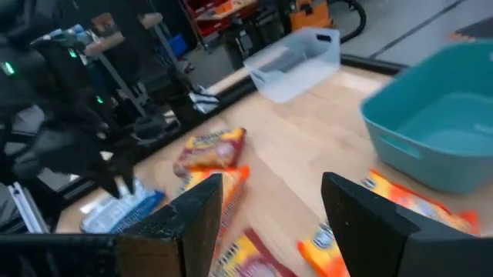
Query: Figure out the distance from the fingertips to the packet at (211, 151). Use m. Leave out the unit.
Result: 0.344
